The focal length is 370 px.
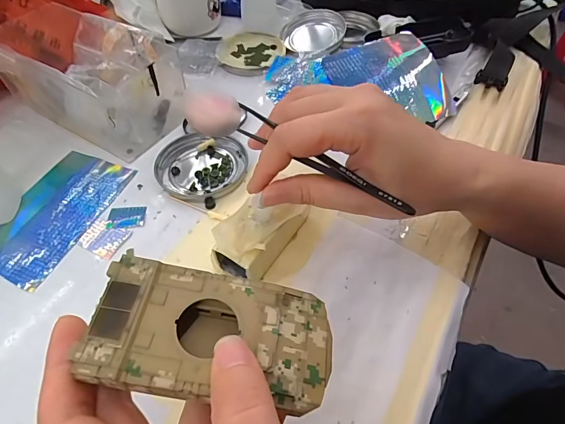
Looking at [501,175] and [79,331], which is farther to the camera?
[501,175]

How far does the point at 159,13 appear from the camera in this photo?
1.530 feet

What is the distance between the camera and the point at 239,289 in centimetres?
16.4

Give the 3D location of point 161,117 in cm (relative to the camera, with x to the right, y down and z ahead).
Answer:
(-11.5, -9.0, 35.5)

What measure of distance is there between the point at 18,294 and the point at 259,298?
0.658 ft

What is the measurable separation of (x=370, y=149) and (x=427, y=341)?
0.426ft

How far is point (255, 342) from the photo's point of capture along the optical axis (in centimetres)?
15.1

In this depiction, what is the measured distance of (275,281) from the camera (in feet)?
0.860

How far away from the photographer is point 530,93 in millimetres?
391

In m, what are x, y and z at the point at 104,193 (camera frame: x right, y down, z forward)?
(-0.151, -0.015, 0.317)

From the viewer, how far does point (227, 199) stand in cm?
30.8

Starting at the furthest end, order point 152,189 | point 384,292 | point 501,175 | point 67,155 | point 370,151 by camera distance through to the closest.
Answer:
1. point 67,155
2. point 152,189
3. point 384,292
4. point 501,175
5. point 370,151

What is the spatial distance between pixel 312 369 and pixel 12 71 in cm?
35.7

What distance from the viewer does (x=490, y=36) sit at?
1.352 feet

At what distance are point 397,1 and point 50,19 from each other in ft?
1.271

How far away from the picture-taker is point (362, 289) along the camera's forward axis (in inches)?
10.14

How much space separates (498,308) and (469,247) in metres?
0.957

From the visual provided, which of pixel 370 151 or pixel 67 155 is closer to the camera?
pixel 370 151

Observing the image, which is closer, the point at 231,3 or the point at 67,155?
the point at 67,155

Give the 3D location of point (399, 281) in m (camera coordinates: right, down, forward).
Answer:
(0.082, 0.049, 0.260)

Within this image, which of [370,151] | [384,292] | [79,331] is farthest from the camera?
[384,292]

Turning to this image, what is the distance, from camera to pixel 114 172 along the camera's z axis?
0.332m

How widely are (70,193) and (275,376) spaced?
261 mm
